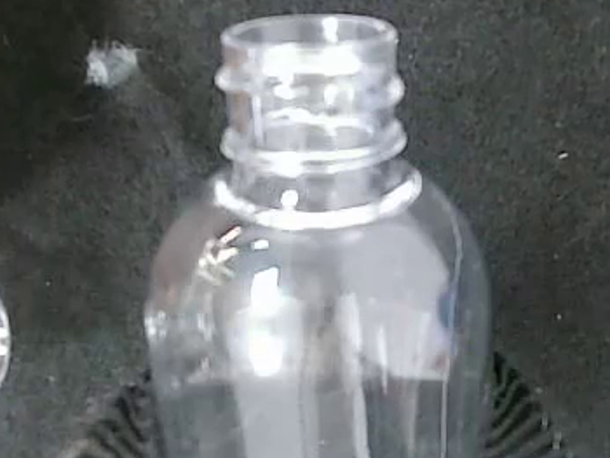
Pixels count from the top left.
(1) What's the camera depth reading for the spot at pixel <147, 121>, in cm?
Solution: 15.5
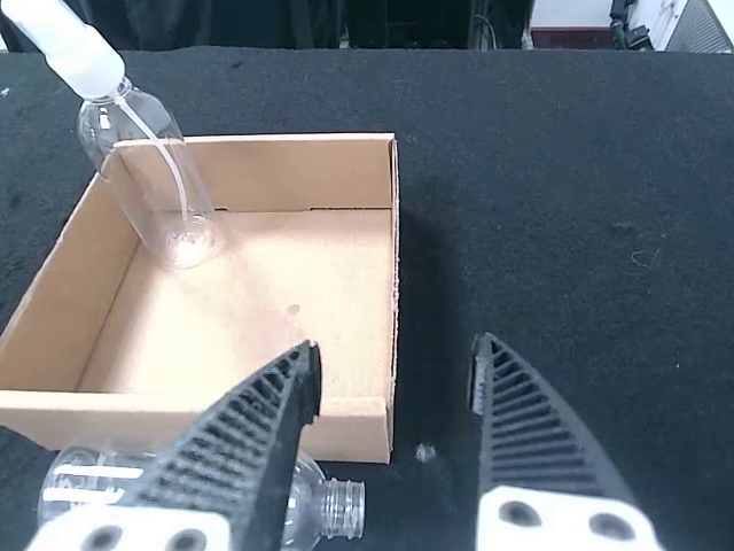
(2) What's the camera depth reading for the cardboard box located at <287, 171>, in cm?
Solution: 26.3
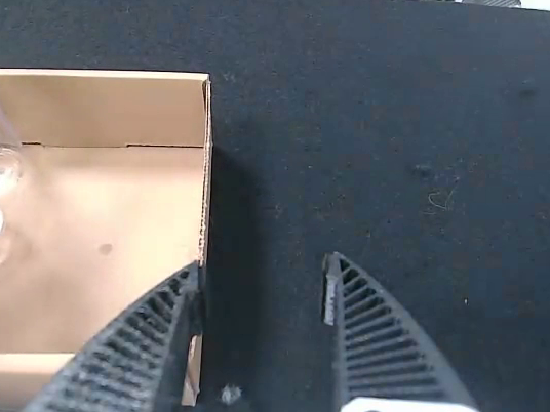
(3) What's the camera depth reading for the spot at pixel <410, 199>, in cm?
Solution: 24.7
